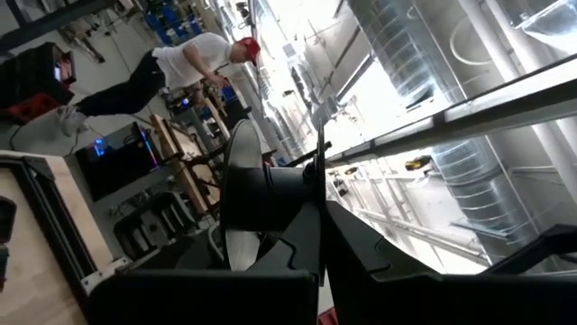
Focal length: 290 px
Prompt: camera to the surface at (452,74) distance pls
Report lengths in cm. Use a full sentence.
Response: From the lens, the surface at (452,74) is about 234.1 cm away.

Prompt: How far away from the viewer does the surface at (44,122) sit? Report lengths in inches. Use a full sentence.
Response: The camera is separated from the surface at (44,122) by 80.8 in.

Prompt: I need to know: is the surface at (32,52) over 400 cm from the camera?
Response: No.

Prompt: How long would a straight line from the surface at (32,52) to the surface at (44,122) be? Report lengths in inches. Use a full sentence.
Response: A straight line from the surface at (32,52) to the surface at (44,122) would be 18.4 in long.

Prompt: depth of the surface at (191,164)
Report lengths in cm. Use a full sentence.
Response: The camera sees the surface at (191,164) at a depth of 218.2 cm.

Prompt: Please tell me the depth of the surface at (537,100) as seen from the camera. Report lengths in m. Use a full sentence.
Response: The distance from the camera to the surface at (537,100) is 1.143 m.

